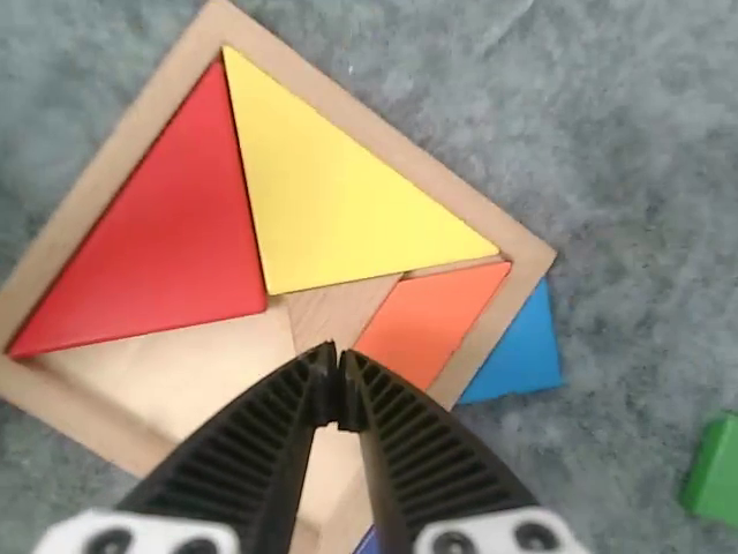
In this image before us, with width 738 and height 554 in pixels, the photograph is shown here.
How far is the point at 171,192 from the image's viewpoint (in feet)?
0.466

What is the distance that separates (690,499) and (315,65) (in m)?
0.182

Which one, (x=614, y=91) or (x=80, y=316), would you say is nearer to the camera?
(x=80, y=316)

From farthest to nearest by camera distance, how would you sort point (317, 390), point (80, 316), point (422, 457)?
1. point (80, 316)
2. point (317, 390)
3. point (422, 457)

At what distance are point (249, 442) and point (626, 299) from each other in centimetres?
13.1

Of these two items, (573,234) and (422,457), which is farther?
(573,234)

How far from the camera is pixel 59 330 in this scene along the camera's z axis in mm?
140

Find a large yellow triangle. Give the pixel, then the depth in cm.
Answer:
[336, 196], 14.8 cm

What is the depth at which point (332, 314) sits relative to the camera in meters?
0.149

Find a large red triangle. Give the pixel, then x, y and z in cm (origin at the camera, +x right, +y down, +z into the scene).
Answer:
(163, 255), at (-5.4, -0.4, 14.2)

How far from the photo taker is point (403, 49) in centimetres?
15.7

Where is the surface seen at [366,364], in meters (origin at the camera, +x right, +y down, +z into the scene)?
(0.001, 0.022, 0.123)

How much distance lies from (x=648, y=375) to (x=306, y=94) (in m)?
0.139

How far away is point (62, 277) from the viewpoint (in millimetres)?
140

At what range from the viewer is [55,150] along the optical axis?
149 millimetres

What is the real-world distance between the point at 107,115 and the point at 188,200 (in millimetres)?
37

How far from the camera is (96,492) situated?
15.3cm

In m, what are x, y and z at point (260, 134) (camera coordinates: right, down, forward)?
(-0.028, -0.038, 0.145)

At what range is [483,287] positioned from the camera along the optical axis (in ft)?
0.504

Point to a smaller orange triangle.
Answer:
(432,324)
